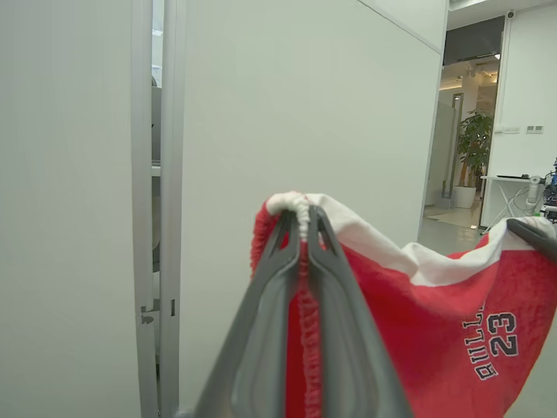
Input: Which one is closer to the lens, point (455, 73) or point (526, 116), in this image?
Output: The closer one is point (526, 116).
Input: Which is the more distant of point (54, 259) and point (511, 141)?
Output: Point (511, 141) is further away.
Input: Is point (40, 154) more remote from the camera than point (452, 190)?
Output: No.
